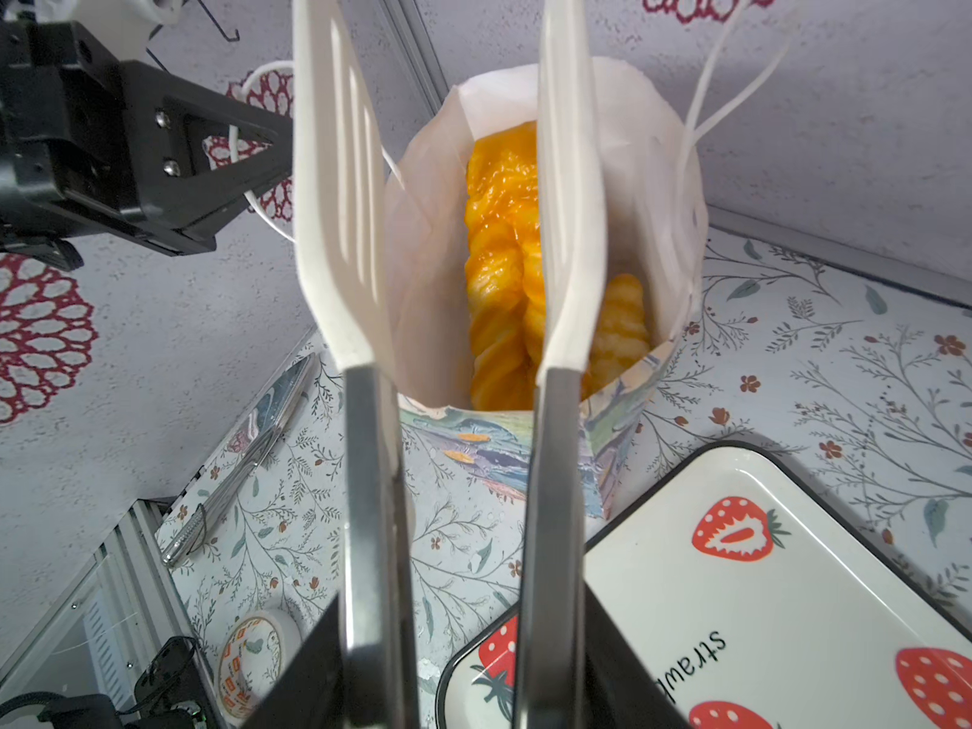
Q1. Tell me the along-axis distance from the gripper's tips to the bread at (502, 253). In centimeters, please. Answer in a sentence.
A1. Along where the gripper points, the separation between its tips and the bread at (502, 253) is 22.3 cm.

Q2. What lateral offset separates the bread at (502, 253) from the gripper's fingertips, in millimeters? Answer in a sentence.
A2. The left/right gap between the gripper fingers and the bread at (502, 253) measures 24 mm to the right.

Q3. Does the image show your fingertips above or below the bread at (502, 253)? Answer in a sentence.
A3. The fingertips appear below the bread at (502, 253) in the image.

